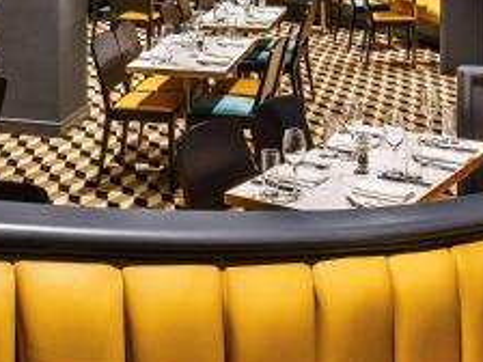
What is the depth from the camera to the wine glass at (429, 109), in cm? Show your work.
Edge pixels: (429, 85), (429, 132)
True span across the view ≈ 20.6 cm
Apparent span = 132 - 85 = 47 px
Focal length ≈ 1030 px
Distance from the camera = focal length × true span / apparent span = 1030 × 20.6 / 47 = 451.4 cm
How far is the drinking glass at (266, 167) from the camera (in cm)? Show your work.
Edge pixels: (268, 148), (268, 188)
True span across the view ≈ 14.5 cm
Apparent span = 188 - 148 = 40 px
Distance from the camera = focal length × true span / apparent span = 1030 × 14.5 / 40 = 373.4 cm
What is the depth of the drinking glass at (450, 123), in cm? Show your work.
Edge pixels: (445, 106), (451, 145)
True span across the view ≈ 16.7 cm
Apparent span = √((451 - 445)² + (145 - 106)²) = 39 px
Distance from the camera = focal length × true span / apparent span = 1030 × 16.7 / 39 = 441.1 cm
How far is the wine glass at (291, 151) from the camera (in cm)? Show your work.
Edge pixels: (297, 127), (293, 190)
True span across the view ≈ 23.4 cm
Apparent span = √((297 - 293)² + (190 - 127)²) = 63 px
Distance from the camera = focal length × true span / apparent span = 1030 × 23.4 / 63 = 382.6 cm
